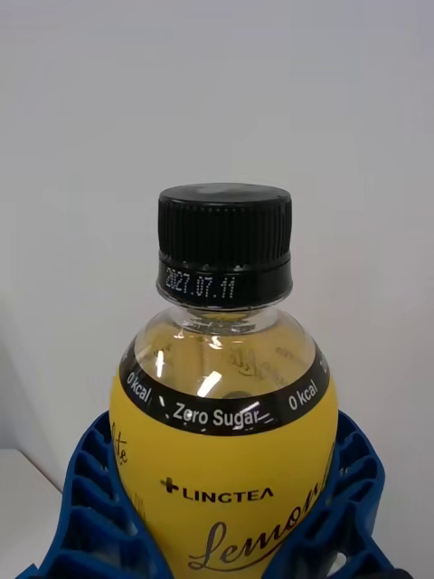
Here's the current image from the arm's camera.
<question>The point at column 112, row 90 — depth?</question>
<answer>~26.4 centimetres</answer>
<question>Depth to the point at column 330, row 112, please.</question>
<answer>~18.1 centimetres</answer>
<question>Now find how far the point at column 207, row 110 is from the point at column 330, row 112.</question>
<answer>~7.9 centimetres</answer>
<question>Order the point at column 26, row 490 and the point at column 64, row 57 by distance to the camera: which is closest?</question>
<answer>The point at column 64, row 57</answer>
<question>For this image, determine the depth of the point at column 46, row 190.</question>
<answer>~35.0 centimetres</answer>
<question>What's the range from the camera to the point at column 207, row 110?</question>
<answer>~22.2 centimetres</answer>
<question>how far is the point at column 58, row 200 from the point at column 112, row 90 in real life</question>
<answer>~12.6 centimetres</answer>
